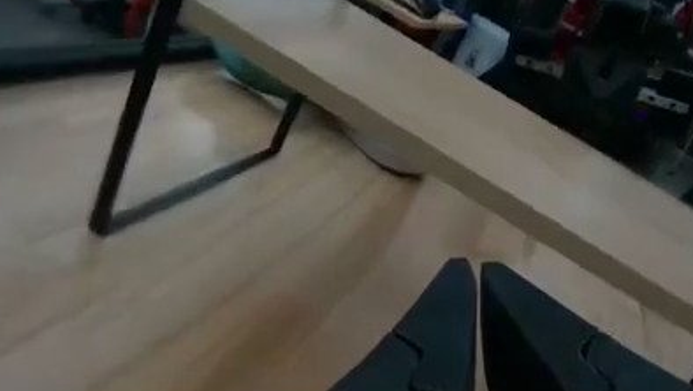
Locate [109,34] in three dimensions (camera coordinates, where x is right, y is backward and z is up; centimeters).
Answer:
(-108.3, -280.6, 74.7)

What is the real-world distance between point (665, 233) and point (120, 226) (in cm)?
32.3

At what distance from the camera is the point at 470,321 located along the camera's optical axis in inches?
3.04

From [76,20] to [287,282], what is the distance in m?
2.792

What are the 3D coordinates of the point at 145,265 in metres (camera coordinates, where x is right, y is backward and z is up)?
(-0.113, -0.342, -0.039)

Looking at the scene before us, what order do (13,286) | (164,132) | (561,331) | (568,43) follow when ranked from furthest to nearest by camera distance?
(568,43), (164,132), (13,286), (561,331)

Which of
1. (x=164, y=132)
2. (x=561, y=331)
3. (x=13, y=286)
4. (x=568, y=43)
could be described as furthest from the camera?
(x=568, y=43)

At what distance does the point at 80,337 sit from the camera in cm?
28.4

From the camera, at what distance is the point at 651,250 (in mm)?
272

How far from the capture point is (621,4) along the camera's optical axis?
514 millimetres

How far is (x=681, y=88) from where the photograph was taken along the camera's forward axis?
0.498 meters

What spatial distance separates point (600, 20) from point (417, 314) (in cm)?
53.6

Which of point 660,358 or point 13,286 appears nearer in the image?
point 13,286

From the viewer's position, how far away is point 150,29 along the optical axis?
29.4 cm

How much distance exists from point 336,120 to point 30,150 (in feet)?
1.073

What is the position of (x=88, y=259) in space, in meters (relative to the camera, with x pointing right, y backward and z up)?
(-0.136, -0.327, -0.035)

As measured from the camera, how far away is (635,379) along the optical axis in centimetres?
5.8

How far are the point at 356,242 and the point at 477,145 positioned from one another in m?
0.182

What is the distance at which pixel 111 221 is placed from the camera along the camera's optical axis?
359 millimetres

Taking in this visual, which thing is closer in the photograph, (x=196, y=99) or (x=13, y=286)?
(x=13, y=286)

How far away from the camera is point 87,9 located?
9.210ft

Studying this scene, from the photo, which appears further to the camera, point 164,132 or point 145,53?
point 164,132

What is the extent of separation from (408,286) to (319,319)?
0.311 feet
